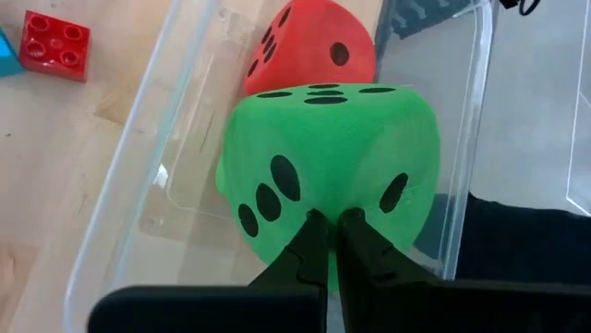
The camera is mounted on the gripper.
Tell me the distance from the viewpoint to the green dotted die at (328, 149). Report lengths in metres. 0.104 metres
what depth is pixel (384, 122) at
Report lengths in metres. 0.110 metres
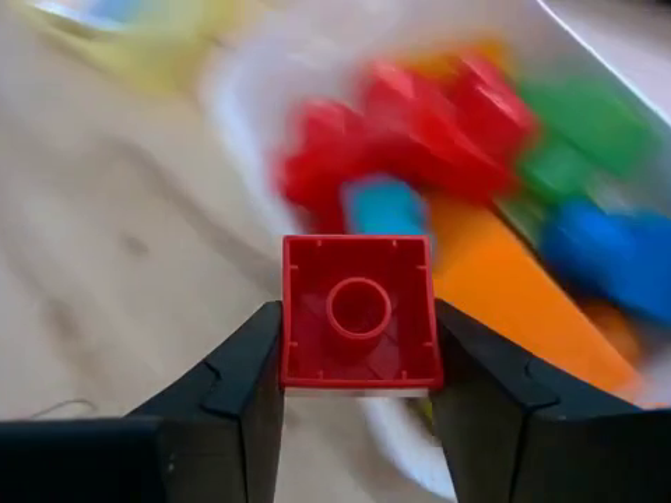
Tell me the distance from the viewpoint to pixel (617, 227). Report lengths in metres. 0.167 metres
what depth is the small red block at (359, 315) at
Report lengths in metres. 0.099 metres
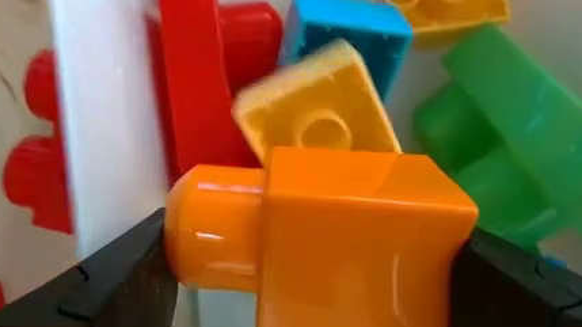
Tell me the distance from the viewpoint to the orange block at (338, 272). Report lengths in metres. 0.084 metres
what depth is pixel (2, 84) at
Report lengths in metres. 0.167 metres
